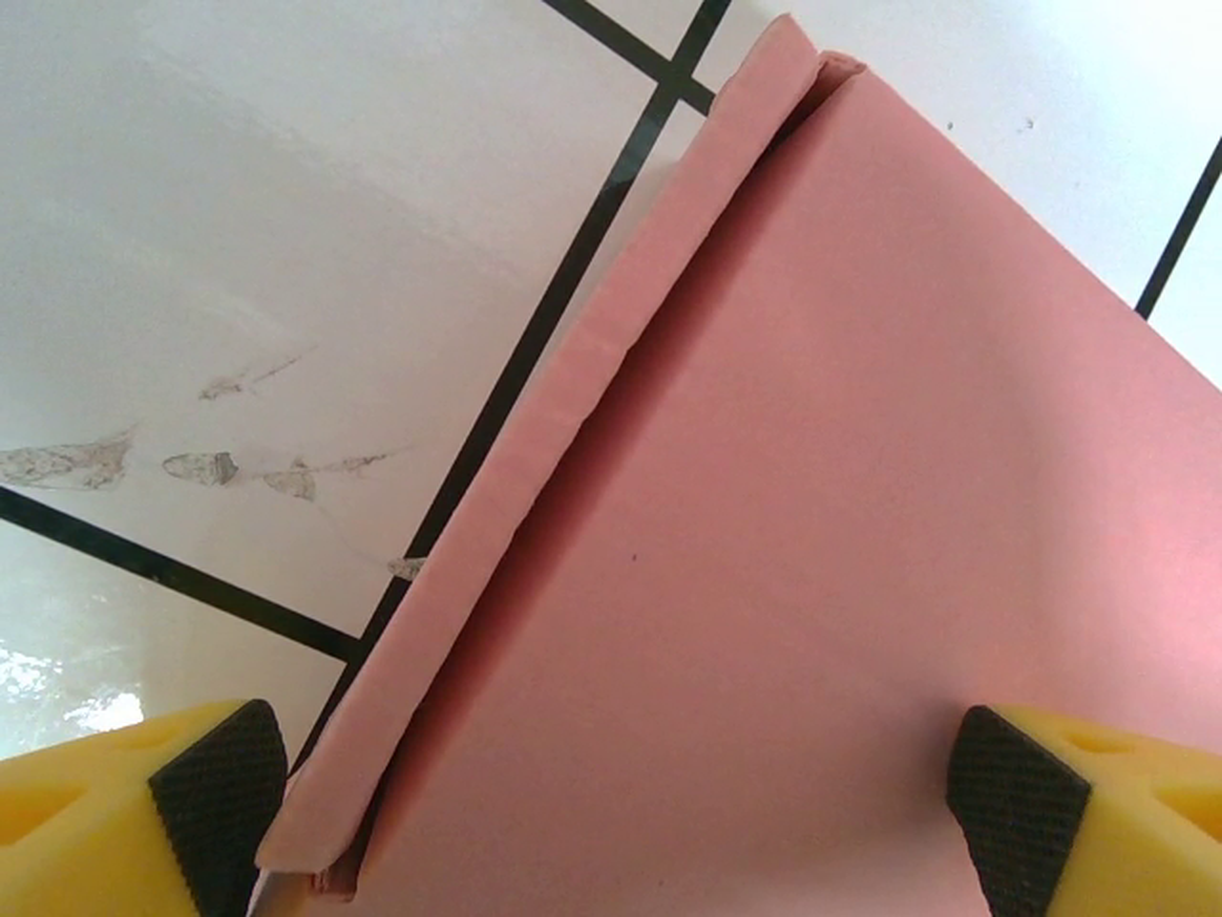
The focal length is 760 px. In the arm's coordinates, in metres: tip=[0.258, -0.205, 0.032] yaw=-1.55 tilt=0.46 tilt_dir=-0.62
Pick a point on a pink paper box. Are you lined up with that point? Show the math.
Pink paper box: at (854, 472)
Going straight down, the gripper lands at: (618, 737)
Offset right in the picture: about 0.032 m
Offset up in the picture: about 0.032 m
Picture right, in the arm's axes = (cos(yaw), sin(yaw)) = (cos(-1.55), sin(-1.55)) = (0.021, -1.000)
Picture up, in the arm's axes = (-sin(yaw), cos(yaw)) = (1.000, 0.021)
Move = offset right * picture right + offset up * picture up = 0.032 * (0.021, -1.000) + 0.032 * (1.000, 0.021) = (0.033, -0.031) m
Target = tip + move = (0.258, -0.205) + (0.033, -0.031) = (0.291, -0.236) m
Length of the move = sqrt(0.033^2 + (-0.031)^2) = 0.045 m
Lined up (within 0.02 m)? 0.045 >= 0.02, so no
